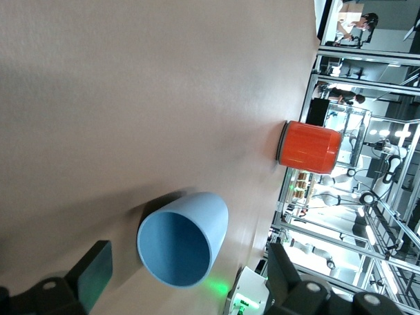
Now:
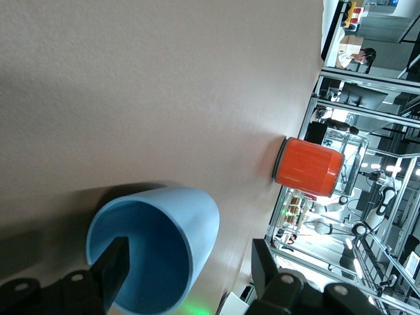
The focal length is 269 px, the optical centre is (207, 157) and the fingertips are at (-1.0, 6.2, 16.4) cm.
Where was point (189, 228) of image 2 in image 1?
[207, 226]
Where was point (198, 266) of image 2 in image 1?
[216, 251]
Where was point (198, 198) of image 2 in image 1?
[211, 201]
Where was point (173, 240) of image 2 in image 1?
[195, 233]
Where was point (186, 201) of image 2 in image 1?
[203, 205]
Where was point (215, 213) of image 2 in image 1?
[225, 210]
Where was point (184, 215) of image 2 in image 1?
[203, 218]
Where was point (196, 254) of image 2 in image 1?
[213, 243]
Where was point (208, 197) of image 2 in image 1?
[219, 198]
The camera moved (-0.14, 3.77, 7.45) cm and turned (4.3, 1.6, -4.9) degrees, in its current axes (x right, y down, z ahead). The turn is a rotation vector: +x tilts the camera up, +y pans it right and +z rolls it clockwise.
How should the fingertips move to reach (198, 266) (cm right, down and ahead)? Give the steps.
Match in image 1: (216, 251)
Lens distortion: small
Corrected for the turn = (216, 251) rotated by (-4.3, -1.6, 4.9) degrees = (199, 274)
Parallax in y = 274 - 266 = 8 px, too small to triangulate
Depth by eye ≈ 17.2 cm
Right of the camera = (x - centre x) × depth / focal length = (198 - 207) × 17.2 / 269 = -0.6 cm
Down from the camera = (y - centre y) × depth / focal length = (266 - 157) × 17.2 / 269 = 7.0 cm
Offset = (right, down, depth) - fingertips = (-0.6, 7.0, 17.2) - (-1.0, 6.2, 16.4) = (0.4, 0.8, 0.8) cm
If I closed now, would that point be between the fingertips? maybe
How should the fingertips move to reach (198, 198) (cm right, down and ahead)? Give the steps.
Match in image 1: (211, 201)
Lens distortion: small
Corrected for the turn = (211, 201) rotated by (-4.3, -1.6, 4.9) degrees = (199, 222)
Parallax in y = 222 - 198 = 24 px
Pixels from centre = 222 - 157 = 65 px
Depth = (focal length × move down - pixels from centre × move ahead) / parallax = (269 × 3.77 - 65 × 7.45) / 24 = (1014.13 - 484.25) / 24 = 529.88 / 24 = 22.1 cm
Right of the camera = (x - centre x) × depth / focal length = (198 - 207) × 22.1 / 269 = -0.7 cm
Down from the camera = (y - centre y) × depth / focal length = (198 - 157) × 22.1 / 269 = 3.4 cm
Offset = (right, down, depth) - fingertips = (-0.7, 3.4, 22.1) - (-1.0, 6.2, 16.4) = (0.3, -2.8, 5.7) cm
If I closed now, would that point be between the fingertips? no
